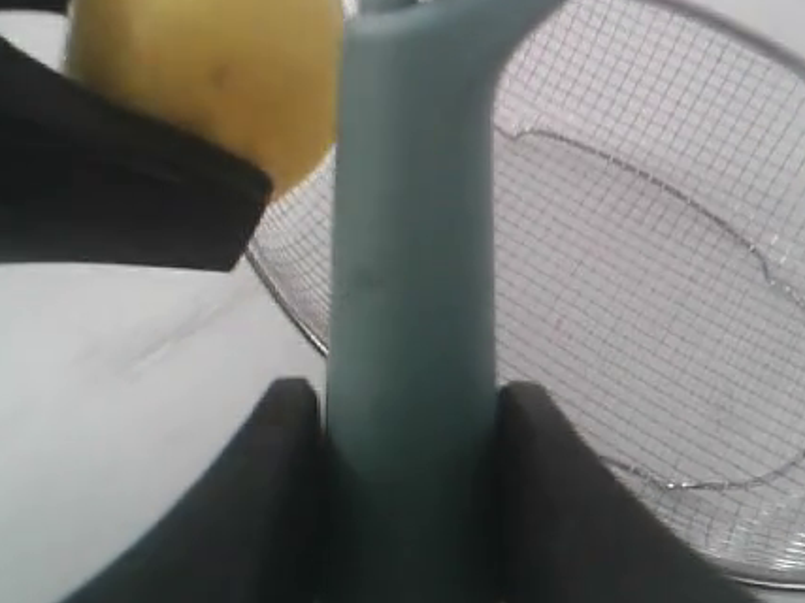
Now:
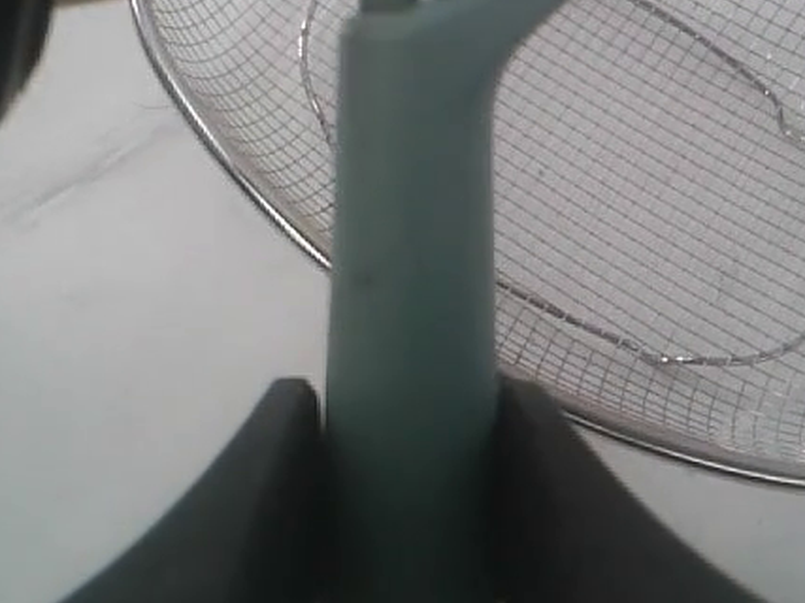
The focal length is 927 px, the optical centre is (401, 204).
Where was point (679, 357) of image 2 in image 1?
[683, 483]
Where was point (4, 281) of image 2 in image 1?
[114, 422]
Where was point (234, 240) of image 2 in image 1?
hidden
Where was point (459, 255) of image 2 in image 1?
moved
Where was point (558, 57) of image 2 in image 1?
[571, 221]
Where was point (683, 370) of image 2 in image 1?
[686, 494]
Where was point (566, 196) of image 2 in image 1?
[581, 341]
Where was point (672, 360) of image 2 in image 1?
[677, 486]
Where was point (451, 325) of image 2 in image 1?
moved
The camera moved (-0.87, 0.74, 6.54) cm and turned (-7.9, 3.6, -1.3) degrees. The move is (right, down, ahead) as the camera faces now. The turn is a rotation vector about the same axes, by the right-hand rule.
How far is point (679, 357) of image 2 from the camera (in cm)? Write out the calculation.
Same point in image 1: (683, 483)
Lens distortion: small
Without the rotation = (683, 483) rotated by (7.9, -3.6, 1.3) degrees = (608, 350)
Disparity in x = 608 - 679 = -71 px
Pixels from centre = 608 - 401 = 207 px
Depth = (focal length * move right - pixels from centre * move ahead) / disparity = (927 * (-0.87) - 207 * 6.54) / (-71) = (-806.49 - 1353.78) / (-71) = -2160.27 / (-71) = 30.4 cm
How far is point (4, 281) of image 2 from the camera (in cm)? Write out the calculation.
Same point in image 1: (114, 422)
Lens distortion: small
Without the rotation = (114, 422) rotated by (7.9, -3.6, 1.3) degrees = (52, 287)
Disparity in x = 52 - 4 = 48 px
Pixels from centre = 52 - 401 = -349 px
Depth = (focal length * move right - pixels from centre * move ahead) / disparity = (927 * (-0.87) - (-349) * 6.54) / 48 = (-806.49 - (-2282.46)) / 48 = 1475.97 / 48 = 30.7 cm
